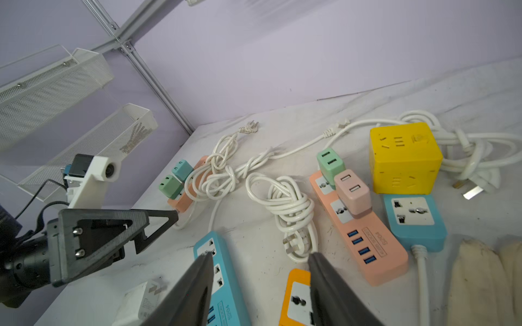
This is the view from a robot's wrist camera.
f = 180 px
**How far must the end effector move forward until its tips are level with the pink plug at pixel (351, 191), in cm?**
About 11.4 cm

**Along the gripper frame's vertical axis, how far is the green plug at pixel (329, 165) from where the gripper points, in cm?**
Down 3.3 cm

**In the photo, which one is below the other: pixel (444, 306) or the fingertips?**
Pixel (444, 306)

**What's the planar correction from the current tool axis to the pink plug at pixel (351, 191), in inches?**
Right 4.3 in, down 1.6 in

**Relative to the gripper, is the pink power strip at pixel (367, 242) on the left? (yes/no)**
No

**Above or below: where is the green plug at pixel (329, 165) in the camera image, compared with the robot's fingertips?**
Above

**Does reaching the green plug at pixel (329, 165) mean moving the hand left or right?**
Right

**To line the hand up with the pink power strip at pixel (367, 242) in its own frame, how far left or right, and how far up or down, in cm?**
Right 12.7 cm, down 8.9 cm

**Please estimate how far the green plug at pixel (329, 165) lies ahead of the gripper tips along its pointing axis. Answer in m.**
About 0.163 m

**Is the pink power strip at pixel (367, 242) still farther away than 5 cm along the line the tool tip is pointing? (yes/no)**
Yes

